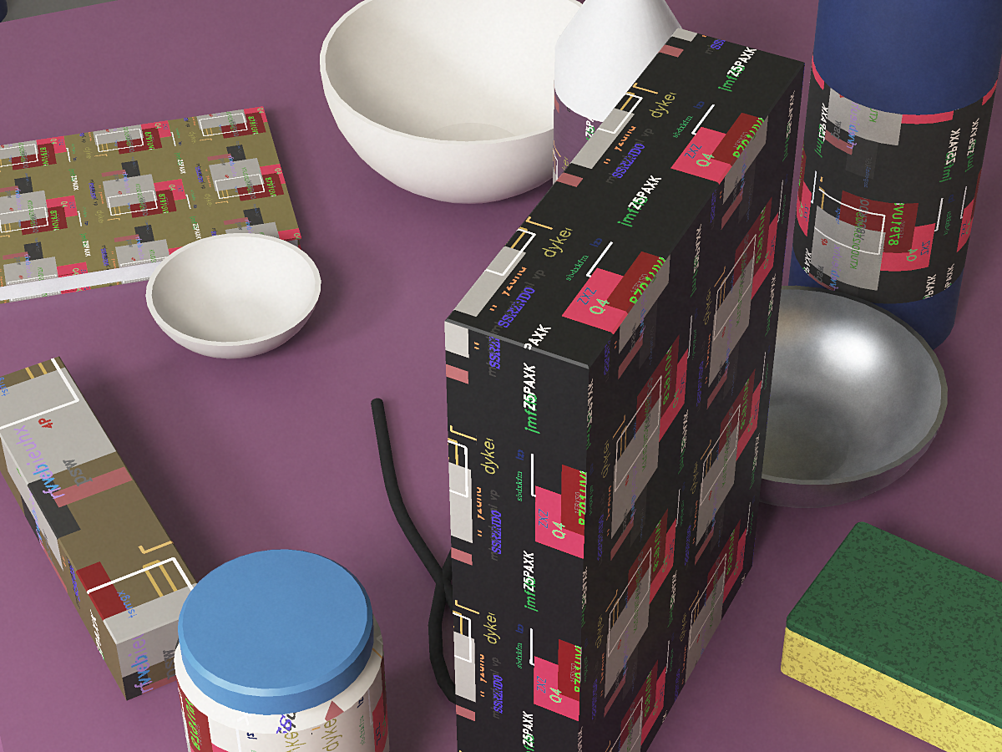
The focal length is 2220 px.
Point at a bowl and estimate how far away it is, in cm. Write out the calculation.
Position in the image: (234, 294)
Endpoints: (146, 296), (318, 296)
Span in pixels = 318 − 146 = 172 px
Actual span ≈ 8.8 cm
Depth = focal length × actual span / span in pixels = 2220 × 8.8 / 172 = 113.6 cm
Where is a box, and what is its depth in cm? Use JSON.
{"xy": [619, 408], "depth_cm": 75.8}
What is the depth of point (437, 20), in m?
1.279
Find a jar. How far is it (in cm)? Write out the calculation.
Position in the image: (281, 658)
Endpoints: (175, 650), (382, 650)
Span in pixels = 382 − 175 = 207 px
Actual span ≈ 8.0 cm
Depth = focal length × actual span / span in pixels = 2220 × 8.0 / 207 = 85.8 cm
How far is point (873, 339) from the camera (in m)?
1.099
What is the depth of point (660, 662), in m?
0.922
